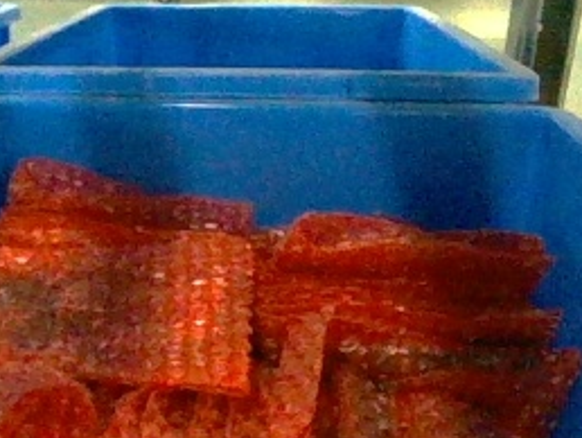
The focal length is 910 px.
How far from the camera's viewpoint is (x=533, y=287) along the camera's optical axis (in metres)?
0.46

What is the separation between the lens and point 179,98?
21.06 inches

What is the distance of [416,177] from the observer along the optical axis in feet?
1.78

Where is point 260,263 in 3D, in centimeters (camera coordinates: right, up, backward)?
(-1.6, -2.3, -45.8)

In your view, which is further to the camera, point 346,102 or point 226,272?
point 346,102

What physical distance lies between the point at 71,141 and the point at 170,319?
171mm

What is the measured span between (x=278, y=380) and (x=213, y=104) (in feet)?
0.68

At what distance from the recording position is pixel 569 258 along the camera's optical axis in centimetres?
44.4

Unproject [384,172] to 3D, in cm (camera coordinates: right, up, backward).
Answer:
(5.4, 2.7, -54.0)

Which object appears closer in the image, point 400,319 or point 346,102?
point 400,319

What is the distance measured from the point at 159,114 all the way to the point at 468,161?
18.3 cm

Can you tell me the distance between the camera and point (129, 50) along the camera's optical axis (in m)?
0.94

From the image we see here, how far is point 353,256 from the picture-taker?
17.48 inches

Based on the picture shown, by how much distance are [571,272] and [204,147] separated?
0.22 meters

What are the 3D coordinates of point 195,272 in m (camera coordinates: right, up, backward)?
(-0.047, -0.026, -0.436)

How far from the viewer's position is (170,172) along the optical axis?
536mm

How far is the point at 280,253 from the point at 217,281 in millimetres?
37

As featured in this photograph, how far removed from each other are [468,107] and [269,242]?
155 millimetres

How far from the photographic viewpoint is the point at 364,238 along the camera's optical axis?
0.45 metres

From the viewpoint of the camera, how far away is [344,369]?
0.41 meters

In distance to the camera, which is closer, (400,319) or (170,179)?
(400,319)
